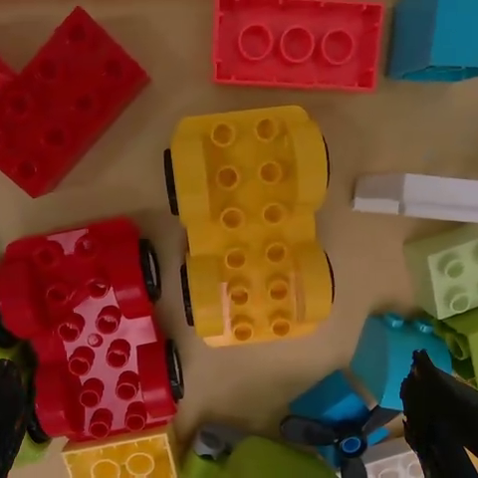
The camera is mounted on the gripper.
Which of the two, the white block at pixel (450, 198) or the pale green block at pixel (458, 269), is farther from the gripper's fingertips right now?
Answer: The pale green block
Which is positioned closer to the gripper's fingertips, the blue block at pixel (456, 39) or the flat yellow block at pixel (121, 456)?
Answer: The flat yellow block
